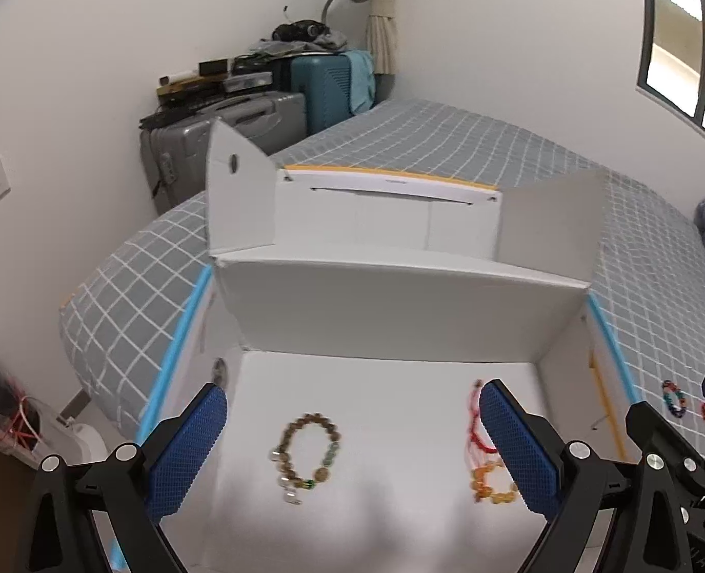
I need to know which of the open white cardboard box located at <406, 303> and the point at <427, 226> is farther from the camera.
That would be the point at <427, 226>.
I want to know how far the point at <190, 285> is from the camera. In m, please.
That's 0.362 meters.
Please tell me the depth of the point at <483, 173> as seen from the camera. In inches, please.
It's 29.1 inches away.
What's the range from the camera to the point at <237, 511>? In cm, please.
19.2 centimeters, roughly.
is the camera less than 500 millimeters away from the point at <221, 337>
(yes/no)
Yes
